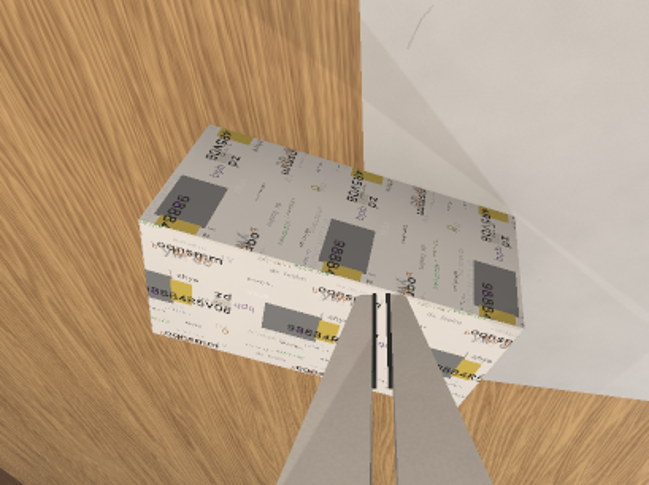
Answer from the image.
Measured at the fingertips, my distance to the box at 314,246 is 2 in.
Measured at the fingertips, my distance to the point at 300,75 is 5 in.
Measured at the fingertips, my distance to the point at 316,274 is 2 in.
